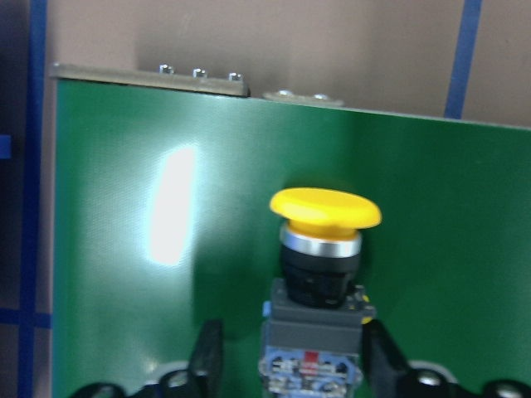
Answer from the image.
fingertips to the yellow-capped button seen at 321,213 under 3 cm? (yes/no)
no

